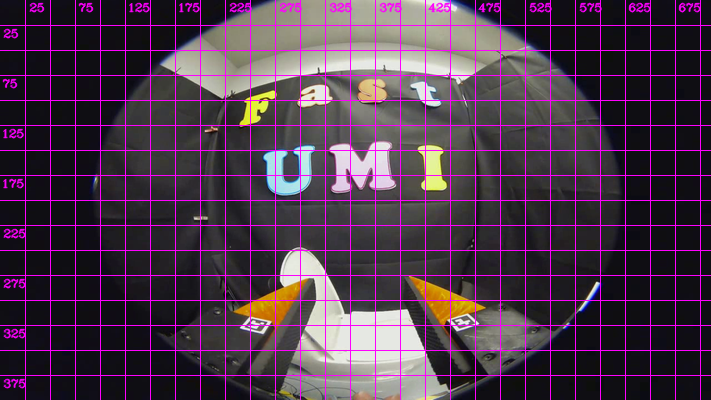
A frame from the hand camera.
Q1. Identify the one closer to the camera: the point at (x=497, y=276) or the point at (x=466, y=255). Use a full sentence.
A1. In this photo, of the point at (x=497, y=276) and the point at (x=466, y=255), the one closer to the camera is the point at (x=497, y=276).

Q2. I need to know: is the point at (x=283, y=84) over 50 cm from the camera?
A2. Yes.

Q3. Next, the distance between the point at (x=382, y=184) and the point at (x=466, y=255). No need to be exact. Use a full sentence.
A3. Measured point to point, the point at (x=382, y=184) and the point at (x=466, y=255) are 82 cm apart.

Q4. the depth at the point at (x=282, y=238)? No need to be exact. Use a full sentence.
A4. The point at (x=282, y=238) sits 99 cm from the camera.

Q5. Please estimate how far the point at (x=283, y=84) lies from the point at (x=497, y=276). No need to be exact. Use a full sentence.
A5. From the point at (x=283, y=84) to the point at (x=497, y=276) it is 201 cm.

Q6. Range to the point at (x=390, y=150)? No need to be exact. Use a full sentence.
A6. The point at (x=390, y=150) lies at roughly 97 cm from the camera.

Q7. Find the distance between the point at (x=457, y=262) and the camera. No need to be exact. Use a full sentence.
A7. The camera's distance to the point at (x=457, y=262) comes out to 104 cm.

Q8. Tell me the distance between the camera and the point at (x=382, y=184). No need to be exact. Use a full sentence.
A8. The distance from the camera to the point at (x=382, y=184) is 98 cm.

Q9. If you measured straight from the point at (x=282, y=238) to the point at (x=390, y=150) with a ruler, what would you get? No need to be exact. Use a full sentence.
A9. A string stretched from the point at (x=282, y=238) to the point at (x=390, y=150) would measure 87 cm.

